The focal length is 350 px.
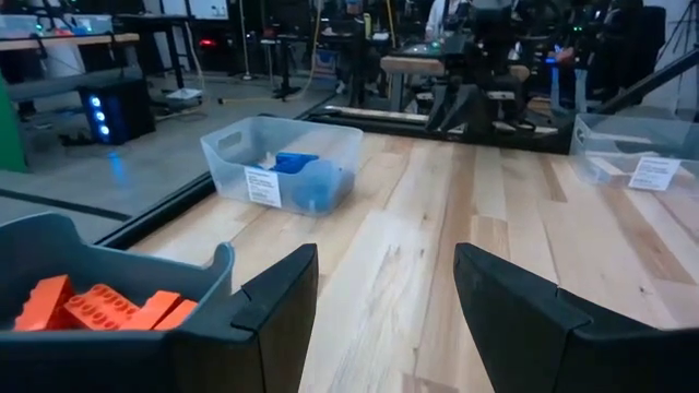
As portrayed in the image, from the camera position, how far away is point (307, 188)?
1.436 ft

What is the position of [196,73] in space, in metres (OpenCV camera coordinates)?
(-2.225, -1.806, 4.999)

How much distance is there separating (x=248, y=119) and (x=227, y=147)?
67 millimetres

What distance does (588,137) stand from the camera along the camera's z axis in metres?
0.559

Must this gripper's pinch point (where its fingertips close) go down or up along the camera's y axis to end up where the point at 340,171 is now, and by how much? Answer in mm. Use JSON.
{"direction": "up", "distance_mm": 57}

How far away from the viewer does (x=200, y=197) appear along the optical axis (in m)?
0.485

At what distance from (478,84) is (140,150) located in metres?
3.196

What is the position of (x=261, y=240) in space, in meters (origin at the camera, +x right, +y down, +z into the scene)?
(-0.104, 0.046, 0.405)

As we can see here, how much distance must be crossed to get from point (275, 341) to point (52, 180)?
326.9 centimetres

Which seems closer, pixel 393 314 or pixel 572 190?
pixel 393 314

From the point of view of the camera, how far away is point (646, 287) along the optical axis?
1.105 feet

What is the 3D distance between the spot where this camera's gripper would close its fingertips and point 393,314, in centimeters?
21.5

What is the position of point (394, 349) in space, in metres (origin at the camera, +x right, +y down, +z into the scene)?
(0.033, 0.117, 0.276)

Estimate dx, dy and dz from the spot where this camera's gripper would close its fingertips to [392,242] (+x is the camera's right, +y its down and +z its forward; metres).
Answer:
(0.035, 0.029, 0.293)

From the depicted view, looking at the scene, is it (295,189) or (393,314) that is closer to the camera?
(393,314)

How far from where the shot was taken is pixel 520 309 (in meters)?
0.071

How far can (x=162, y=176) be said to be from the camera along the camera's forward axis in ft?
8.531

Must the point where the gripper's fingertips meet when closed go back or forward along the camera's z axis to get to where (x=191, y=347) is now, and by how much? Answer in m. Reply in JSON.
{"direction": "back", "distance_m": 0.070}

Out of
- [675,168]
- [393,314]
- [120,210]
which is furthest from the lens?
[120,210]

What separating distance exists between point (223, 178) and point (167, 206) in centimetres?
7.7

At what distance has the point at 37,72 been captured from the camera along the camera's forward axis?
2824mm

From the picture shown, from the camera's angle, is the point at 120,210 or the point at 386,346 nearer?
the point at 386,346

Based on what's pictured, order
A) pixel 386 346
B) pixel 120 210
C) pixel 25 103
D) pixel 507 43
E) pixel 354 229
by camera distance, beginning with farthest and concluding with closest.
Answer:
pixel 25 103
pixel 120 210
pixel 507 43
pixel 354 229
pixel 386 346

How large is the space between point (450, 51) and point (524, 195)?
0.312m

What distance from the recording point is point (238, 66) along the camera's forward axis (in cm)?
472.9

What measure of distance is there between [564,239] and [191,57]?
539.6cm

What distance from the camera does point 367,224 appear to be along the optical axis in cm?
43.8
